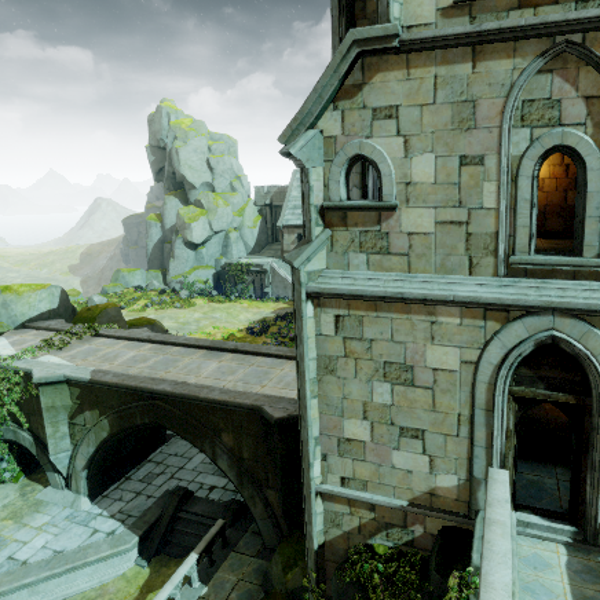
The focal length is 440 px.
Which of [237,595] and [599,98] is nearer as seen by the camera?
[599,98]

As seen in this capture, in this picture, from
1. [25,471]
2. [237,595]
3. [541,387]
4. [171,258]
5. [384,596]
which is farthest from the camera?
[171,258]

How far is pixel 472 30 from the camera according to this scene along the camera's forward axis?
652cm

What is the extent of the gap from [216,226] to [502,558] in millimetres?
47243

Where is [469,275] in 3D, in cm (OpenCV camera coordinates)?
(316, -46, 780)

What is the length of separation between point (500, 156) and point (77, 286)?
3070 inches

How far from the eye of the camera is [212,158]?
51.5m

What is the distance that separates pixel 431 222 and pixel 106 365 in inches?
564

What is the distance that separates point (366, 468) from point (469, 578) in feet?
9.69

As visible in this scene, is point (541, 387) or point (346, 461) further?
point (346, 461)

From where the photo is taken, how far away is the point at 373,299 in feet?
27.9

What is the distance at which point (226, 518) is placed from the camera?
16.3 metres

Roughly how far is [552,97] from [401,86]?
256cm

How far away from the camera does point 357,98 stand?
7800 mm

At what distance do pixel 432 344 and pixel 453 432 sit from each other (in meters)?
1.81

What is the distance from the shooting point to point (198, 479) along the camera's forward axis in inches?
737

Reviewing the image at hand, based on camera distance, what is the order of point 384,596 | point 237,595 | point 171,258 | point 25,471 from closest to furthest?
point 384,596 → point 237,595 → point 25,471 → point 171,258

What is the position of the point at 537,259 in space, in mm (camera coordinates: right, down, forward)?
(4124, -710, 7139)

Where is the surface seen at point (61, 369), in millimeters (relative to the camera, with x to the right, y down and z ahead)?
(-8296, 2311, 17195)

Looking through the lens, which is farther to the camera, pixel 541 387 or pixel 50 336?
pixel 50 336

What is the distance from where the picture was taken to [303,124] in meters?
8.13

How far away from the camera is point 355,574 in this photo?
9.53 m

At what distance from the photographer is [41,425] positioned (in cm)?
1833
